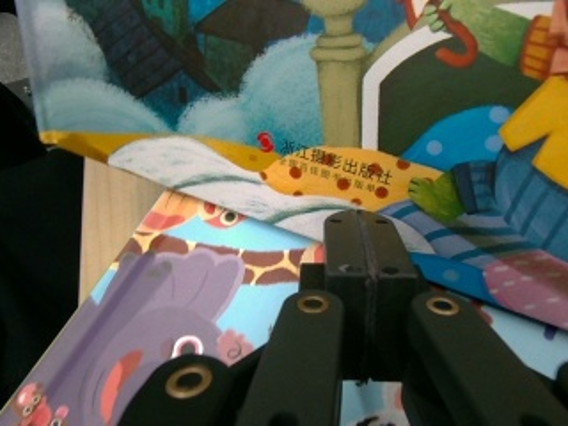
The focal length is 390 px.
[INFO] pixel <9, 309> to pixel <268, 302> depth separation: 15 cm
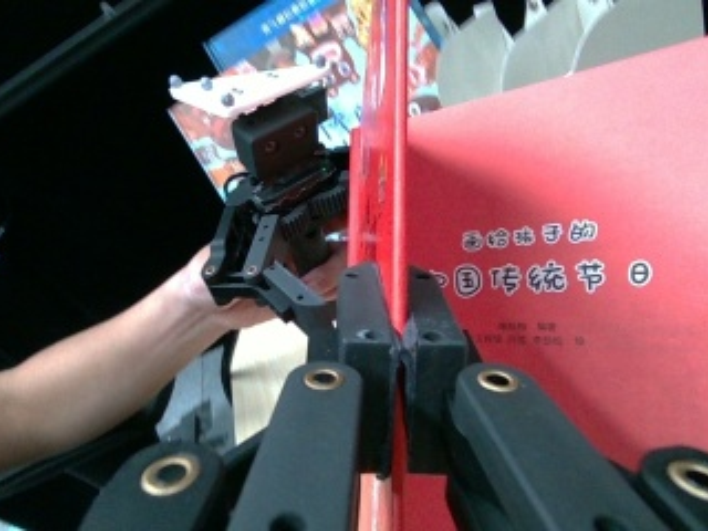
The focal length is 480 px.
[INFO] pixel <131, 209> to pixel <328, 492> depth separation: 112 cm
